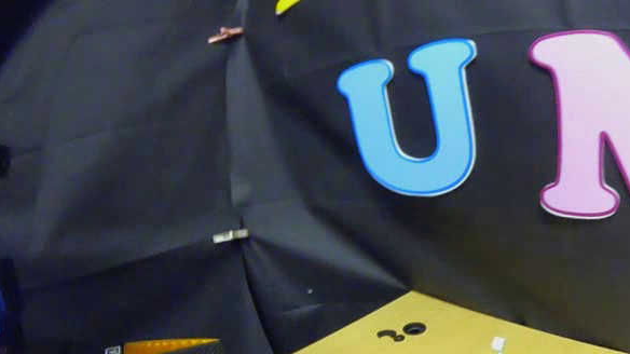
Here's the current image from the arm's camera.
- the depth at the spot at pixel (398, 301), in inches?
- 33.3 inches
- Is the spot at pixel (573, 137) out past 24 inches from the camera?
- No
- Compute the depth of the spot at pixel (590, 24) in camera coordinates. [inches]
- 11.9 inches
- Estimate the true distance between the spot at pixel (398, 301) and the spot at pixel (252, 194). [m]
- 0.548 metres
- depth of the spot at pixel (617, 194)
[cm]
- 32.0 centimetres
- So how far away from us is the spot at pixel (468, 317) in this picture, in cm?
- 66.7 centimetres
